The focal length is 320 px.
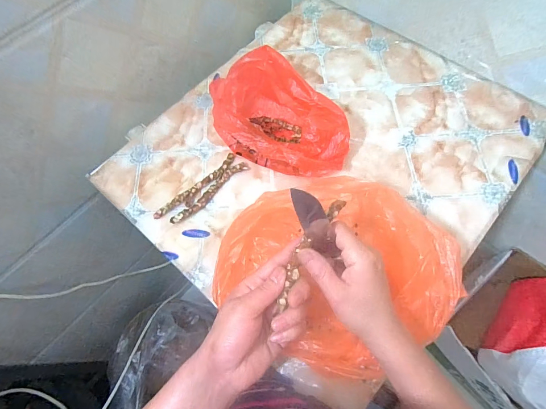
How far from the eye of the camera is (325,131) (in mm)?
416

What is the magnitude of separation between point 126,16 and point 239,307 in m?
0.45

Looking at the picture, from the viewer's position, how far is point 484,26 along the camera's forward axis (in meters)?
0.48

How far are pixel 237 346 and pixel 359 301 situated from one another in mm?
115

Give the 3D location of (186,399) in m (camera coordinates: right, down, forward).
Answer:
(-0.073, 0.166, 0.272)

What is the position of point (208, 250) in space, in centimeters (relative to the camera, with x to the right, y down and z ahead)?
(-8.9, 6.4, 44.0)

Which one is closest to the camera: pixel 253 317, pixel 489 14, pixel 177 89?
pixel 253 317

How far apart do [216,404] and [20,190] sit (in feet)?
1.52

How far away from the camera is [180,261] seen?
0.44 m

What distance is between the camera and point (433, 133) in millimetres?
496

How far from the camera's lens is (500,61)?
19.90 inches

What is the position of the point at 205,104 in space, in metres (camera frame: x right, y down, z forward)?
(-0.117, -0.174, 0.553)

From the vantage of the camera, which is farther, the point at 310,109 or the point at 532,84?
the point at 532,84

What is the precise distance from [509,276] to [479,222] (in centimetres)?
50.1

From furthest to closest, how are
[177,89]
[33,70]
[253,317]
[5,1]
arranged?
[177,89] > [33,70] > [5,1] > [253,317]

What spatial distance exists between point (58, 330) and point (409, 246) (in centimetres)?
84.5

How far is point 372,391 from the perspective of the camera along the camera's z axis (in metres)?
0.37

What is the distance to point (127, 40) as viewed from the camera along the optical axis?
0.49 meters

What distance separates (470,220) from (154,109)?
56.1 cm

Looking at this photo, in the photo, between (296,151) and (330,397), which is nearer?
(330,397)

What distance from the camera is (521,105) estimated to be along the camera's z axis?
503 mm

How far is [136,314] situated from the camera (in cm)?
95.1
